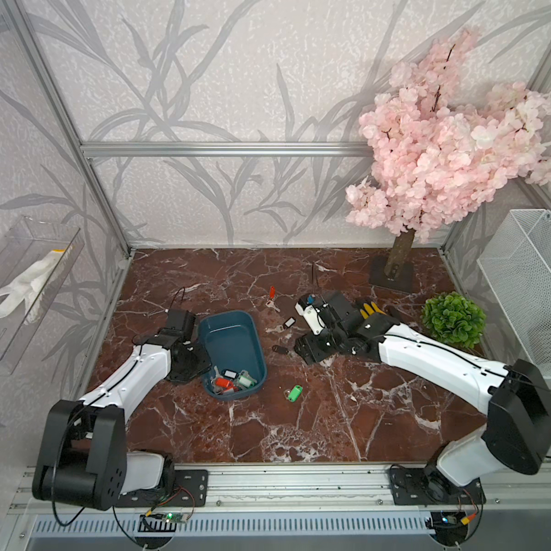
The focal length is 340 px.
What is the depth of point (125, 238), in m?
1.215
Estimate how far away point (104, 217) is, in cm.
111.8
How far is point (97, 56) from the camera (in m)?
0.798
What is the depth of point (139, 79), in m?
0.839
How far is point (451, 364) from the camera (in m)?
0.497
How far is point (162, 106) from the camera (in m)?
0.891
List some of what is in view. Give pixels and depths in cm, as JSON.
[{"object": "green key tag with key", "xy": [293, 395], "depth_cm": 88.8}, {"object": "green artificial plant ball", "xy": [454, 315], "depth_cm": 87.7}, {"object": "pink blossom artificial tree", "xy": [440, 145], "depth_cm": 62.9}, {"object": "white glove on shelf", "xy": [30, 287], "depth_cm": 64.4}]
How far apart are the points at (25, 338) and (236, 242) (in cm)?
75.2
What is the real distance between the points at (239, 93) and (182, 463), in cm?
92.7
